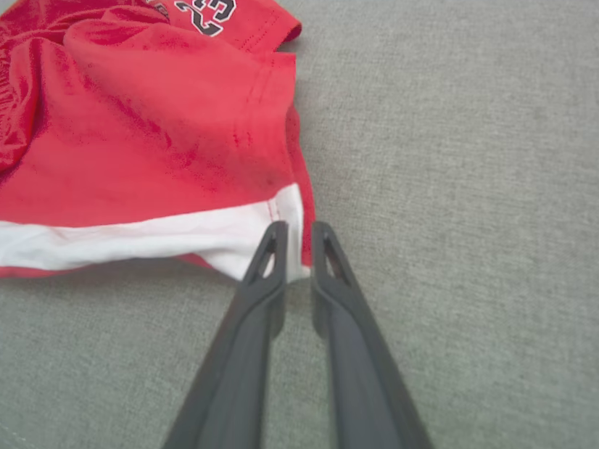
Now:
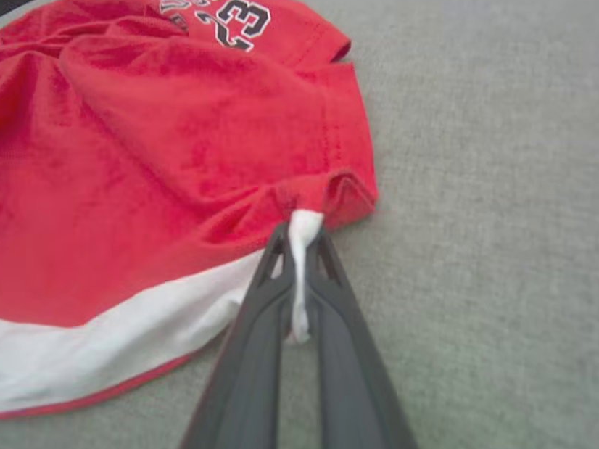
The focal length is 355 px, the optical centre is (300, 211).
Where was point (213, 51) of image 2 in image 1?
[189, 36]
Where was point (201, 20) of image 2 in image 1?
[180, 8]
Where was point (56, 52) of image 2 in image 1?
[60, 37]
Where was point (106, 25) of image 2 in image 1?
[101, 12]
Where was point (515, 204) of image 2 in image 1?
[412, 139]
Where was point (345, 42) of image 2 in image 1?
[296, 24]
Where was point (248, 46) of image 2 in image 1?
[218, 29]
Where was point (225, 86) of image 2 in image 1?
[199, 60]
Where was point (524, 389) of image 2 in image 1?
[403, 252]
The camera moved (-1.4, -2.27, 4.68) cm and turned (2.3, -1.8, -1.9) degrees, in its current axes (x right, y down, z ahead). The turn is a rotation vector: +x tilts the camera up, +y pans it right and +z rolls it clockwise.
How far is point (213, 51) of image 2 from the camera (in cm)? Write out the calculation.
In image 1: (189, 36)
Lens distortion: small
Corrected for the turn = (189, 36) rotated by (-2.3, 1.8, 1.9) degrees = (209, 52)
Disparity in x = 209 - 213 = -4 px, too small to triangulate
Estimated depth: about 15.1 cm
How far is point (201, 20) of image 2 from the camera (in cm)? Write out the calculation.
In image 1: (180, 8)
Lens distortion: small
Corrected for the turn = (180, 8) rotated by (-2.3, 1.8, 1.9) degrees = (201, 25)
Disparity in y = 25 - 20 = 5 px, too small to triangulate
Estimated depth: about 17.5 cm
